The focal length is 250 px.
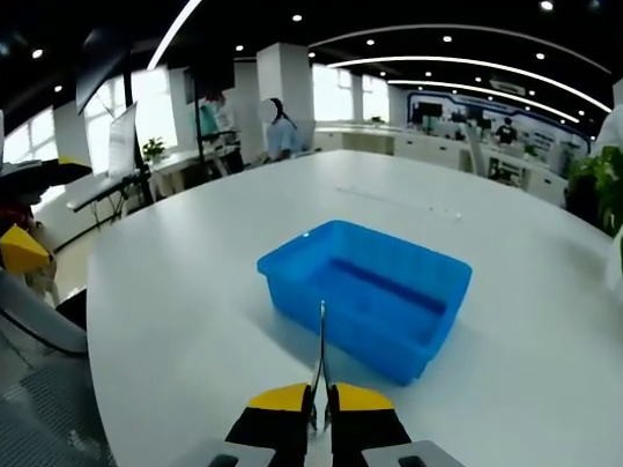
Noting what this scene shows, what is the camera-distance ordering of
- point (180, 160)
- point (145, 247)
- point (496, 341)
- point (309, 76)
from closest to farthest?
point (496, 341) → point (145, 247) → point (180, 160) → point (309, 76)

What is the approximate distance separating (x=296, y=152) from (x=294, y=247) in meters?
2.107

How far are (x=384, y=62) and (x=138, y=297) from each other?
6214 mm

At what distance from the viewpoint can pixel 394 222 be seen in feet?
1.316

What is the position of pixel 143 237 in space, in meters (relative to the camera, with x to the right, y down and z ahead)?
(-0.354, -0.003, 0.430)

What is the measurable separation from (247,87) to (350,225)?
4.898 meters

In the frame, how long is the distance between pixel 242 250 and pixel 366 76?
657.4 centimetres

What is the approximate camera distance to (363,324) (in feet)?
0.487

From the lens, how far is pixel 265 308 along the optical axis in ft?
0.779

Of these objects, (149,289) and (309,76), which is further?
(309,76)

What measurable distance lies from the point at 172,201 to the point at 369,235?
0.612 meters

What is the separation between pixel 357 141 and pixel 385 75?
363.4 centimetres

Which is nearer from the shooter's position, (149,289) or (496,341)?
(496,341)

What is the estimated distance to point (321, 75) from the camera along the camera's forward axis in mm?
4752

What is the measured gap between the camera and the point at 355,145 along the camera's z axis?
3220mm

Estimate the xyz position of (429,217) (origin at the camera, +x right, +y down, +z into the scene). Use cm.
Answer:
(21.8, -3.4, 41.8)

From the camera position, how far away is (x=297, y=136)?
2.172m

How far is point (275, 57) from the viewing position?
3.216 metres

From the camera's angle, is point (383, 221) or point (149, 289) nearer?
point (149, 289)

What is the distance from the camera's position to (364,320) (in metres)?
0.147

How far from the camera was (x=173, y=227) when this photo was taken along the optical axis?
0.455 meters

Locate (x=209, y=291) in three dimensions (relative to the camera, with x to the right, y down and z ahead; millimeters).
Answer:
(-120, 66, 263)

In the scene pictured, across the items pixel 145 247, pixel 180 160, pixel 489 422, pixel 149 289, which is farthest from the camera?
pixel 180 160
